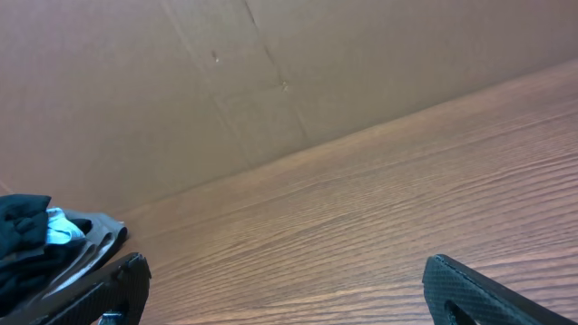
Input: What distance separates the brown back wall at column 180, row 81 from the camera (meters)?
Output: 0.610 m
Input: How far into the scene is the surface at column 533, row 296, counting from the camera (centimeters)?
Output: 22.9 cm
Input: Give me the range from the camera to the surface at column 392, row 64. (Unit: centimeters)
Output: 56.6 cm
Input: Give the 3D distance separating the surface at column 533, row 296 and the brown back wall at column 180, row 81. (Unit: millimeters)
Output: 628 mm
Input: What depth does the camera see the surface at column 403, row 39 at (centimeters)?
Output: 54.5 cm
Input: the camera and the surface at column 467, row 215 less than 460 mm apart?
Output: yes
